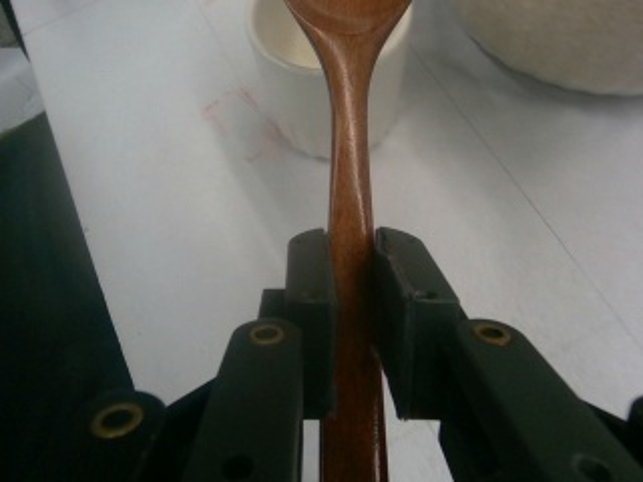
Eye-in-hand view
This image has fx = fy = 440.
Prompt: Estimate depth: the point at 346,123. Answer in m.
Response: 0.094 m

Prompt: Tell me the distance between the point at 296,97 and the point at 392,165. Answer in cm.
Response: 6.6 cm

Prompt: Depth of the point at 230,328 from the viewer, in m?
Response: 0.199 m

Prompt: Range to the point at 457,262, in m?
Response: 0.200 m

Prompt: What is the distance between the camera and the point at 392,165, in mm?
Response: 217 mm

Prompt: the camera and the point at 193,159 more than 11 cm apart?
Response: Yep

